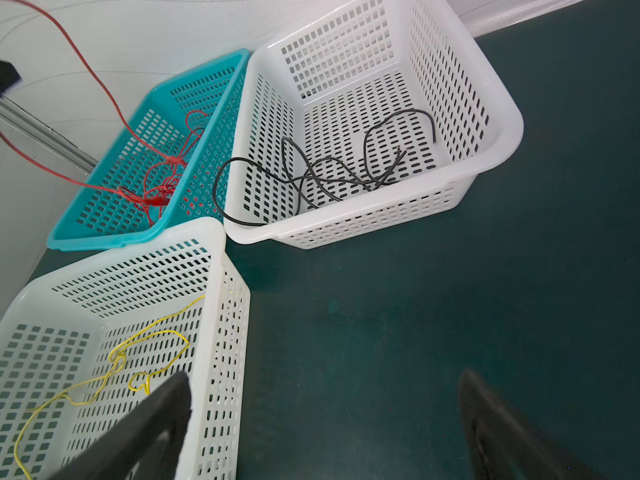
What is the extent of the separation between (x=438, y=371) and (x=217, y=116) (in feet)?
1.262

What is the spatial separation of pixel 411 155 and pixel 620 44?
0.256 m

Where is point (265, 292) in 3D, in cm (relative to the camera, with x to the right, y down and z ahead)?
(-6.8, 6.1, 34.2)

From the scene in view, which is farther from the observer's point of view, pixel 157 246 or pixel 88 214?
pixel 88 214

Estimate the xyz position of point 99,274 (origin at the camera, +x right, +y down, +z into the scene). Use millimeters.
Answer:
(-280, 40, 348)

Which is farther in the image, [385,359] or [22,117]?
[22,117]

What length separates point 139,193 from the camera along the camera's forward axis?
1.653 feet

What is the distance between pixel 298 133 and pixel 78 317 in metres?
0.422

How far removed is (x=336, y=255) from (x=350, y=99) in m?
0.257

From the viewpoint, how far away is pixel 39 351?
36.8 centimetres

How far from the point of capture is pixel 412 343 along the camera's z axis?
0.816 ft

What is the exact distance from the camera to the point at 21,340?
359 mm

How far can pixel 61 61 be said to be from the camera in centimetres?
51.8

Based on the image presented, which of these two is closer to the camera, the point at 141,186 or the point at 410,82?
the point at 410,82

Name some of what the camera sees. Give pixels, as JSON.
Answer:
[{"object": "yellow cable", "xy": [120, 361]}]

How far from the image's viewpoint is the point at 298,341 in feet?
0.967

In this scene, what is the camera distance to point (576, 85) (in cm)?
29.2

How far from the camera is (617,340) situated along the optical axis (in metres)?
0.193
